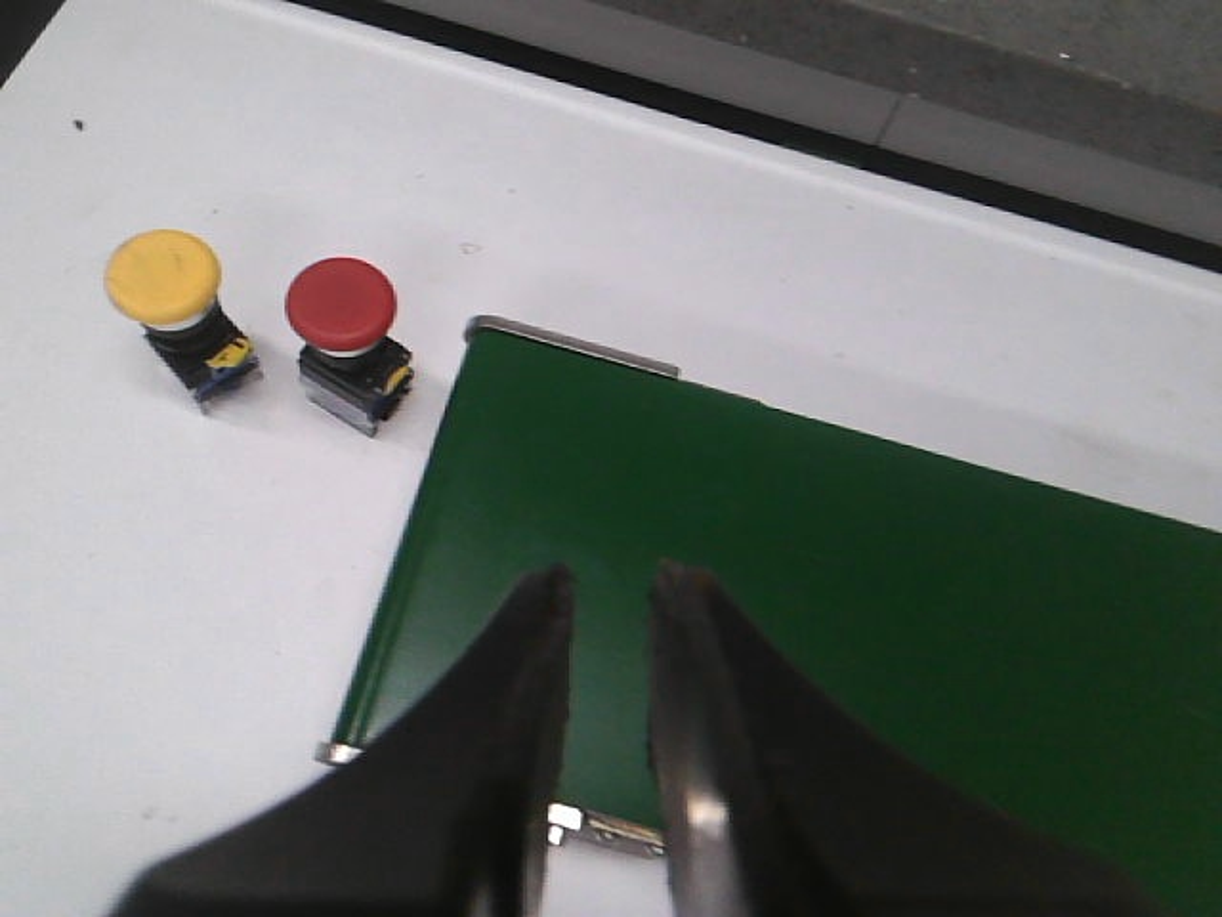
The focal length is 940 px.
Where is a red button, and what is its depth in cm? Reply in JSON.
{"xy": [340, 300], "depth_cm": 33.6}
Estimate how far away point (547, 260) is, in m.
0.44
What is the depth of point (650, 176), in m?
0.47
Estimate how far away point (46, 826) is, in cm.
31.9
